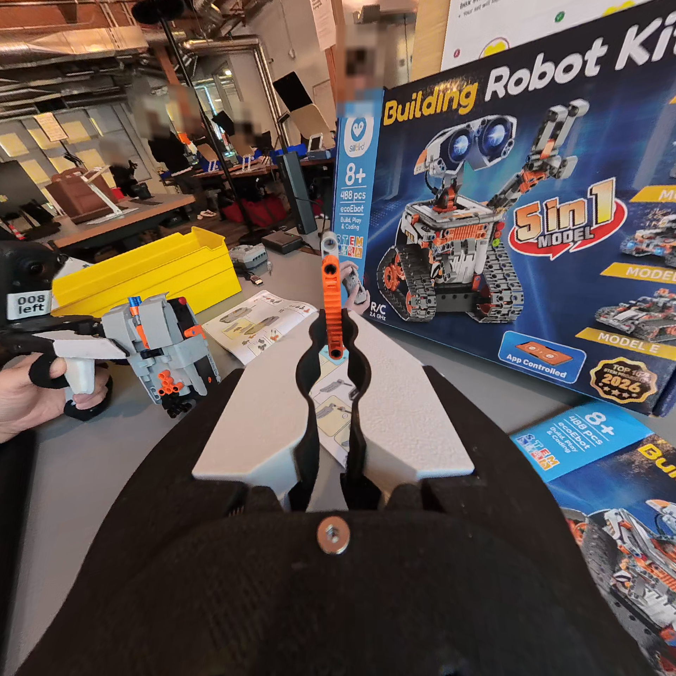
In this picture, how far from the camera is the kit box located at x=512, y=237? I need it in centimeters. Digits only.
21.4
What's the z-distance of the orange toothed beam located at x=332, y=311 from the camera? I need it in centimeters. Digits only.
13.6
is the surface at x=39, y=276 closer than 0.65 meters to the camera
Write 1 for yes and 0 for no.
1
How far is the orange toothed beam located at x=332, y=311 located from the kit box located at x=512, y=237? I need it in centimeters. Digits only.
16.8
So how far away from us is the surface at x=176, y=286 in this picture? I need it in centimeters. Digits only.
46.7
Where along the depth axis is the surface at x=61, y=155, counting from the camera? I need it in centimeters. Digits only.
486.5
